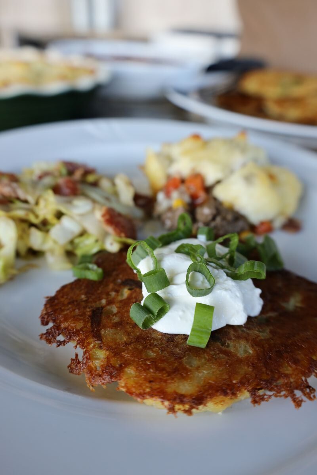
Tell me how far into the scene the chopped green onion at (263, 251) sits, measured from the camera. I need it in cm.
about 28cm

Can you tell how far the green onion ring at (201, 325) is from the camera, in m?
about 0.22m

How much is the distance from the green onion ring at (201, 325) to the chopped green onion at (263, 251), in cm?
about 7cm

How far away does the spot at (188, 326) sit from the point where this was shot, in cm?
about 22cm

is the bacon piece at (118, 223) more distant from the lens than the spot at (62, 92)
no

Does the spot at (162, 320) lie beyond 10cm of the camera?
yes

